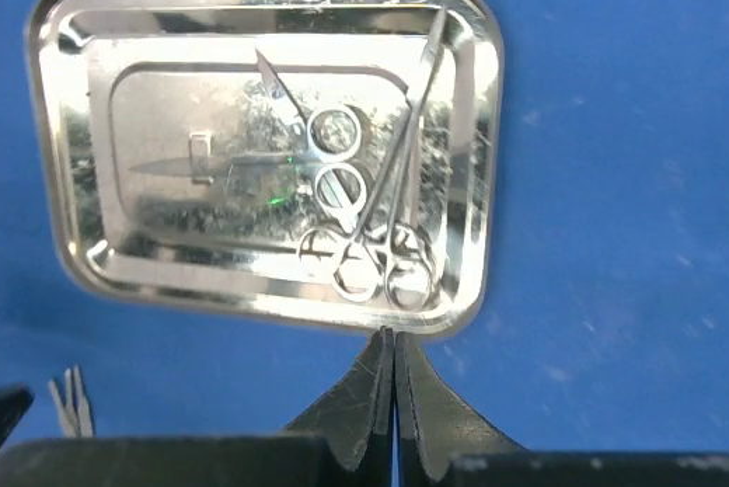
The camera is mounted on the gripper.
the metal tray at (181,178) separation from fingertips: 20.0 cm
